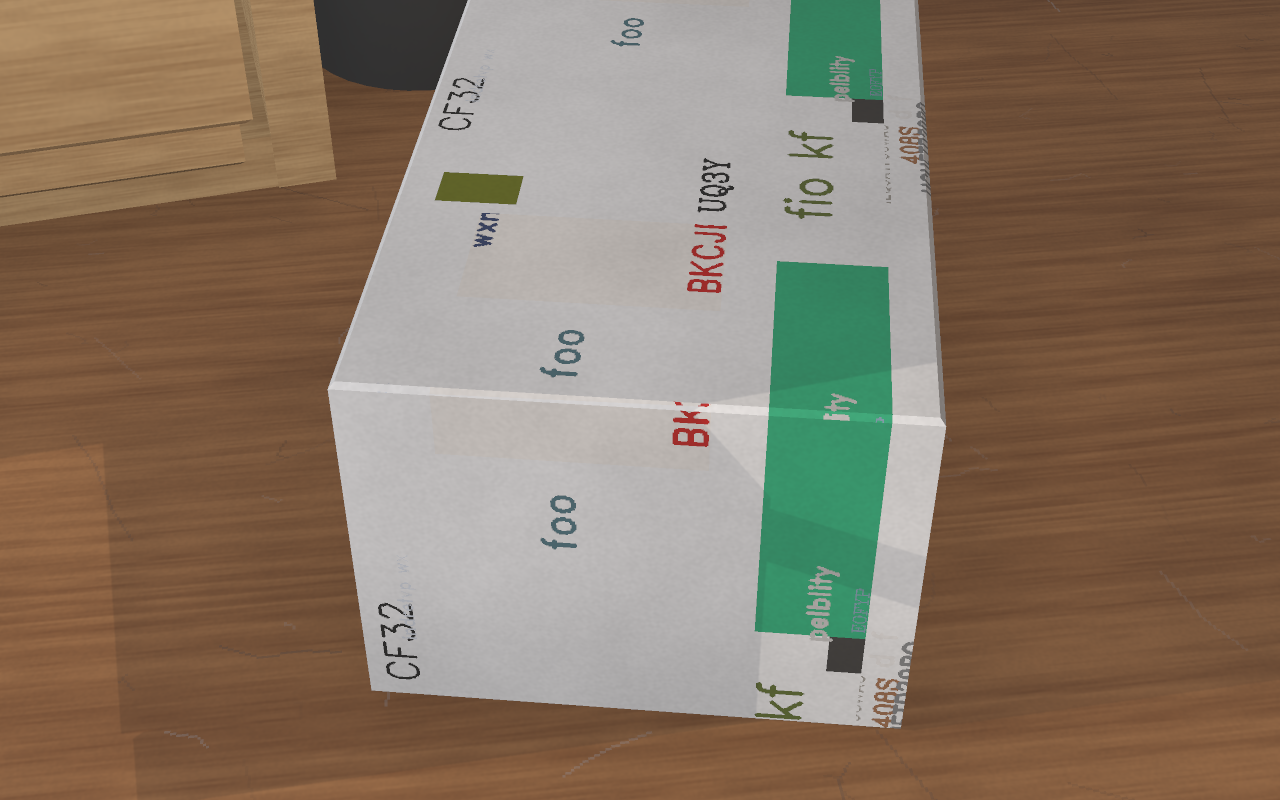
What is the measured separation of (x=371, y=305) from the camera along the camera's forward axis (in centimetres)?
24.6

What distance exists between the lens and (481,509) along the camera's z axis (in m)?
0.244

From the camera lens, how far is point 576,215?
0.864 feet

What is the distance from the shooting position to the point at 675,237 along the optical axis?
259mm

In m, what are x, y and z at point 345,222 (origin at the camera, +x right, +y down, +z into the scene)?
(-0.063, -0.038, 0.372)

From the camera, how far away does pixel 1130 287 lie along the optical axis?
35.5 cm

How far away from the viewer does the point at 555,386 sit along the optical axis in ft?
0.761

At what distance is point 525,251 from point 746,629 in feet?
0.210

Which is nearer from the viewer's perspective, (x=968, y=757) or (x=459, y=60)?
(x=968, y=757)

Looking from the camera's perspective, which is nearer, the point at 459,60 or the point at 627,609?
the point at 627,609

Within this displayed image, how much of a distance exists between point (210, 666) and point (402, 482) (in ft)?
0.189

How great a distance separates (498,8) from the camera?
0.314 m

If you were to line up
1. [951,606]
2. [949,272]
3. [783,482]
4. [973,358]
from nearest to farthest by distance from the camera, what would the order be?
1. [783,482]
2. [951,606]
3. [973,358]
4. [949,272]

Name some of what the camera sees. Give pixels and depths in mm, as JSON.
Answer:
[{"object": "box", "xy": [653, 365], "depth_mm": 235}]

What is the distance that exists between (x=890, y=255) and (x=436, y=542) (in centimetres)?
7.8

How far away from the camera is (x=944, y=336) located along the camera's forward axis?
1.123 feet

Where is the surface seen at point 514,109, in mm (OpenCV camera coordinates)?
(-21, -48, 287)

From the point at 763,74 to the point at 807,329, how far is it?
0.071 metres
